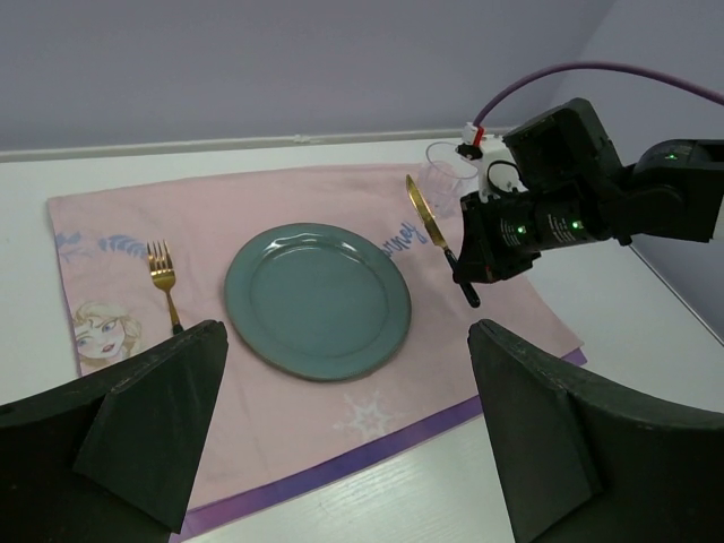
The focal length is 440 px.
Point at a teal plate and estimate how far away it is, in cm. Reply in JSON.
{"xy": [318, 300], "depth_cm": 52.6}
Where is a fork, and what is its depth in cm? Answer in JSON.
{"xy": [160, 255], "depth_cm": 51.3}
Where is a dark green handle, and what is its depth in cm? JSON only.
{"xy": [466, 287], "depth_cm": 55.1}
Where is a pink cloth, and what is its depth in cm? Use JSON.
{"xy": [277, 424], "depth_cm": 43.0}
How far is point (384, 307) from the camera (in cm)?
54.4
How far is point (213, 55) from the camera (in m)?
0.582
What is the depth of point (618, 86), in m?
0.809
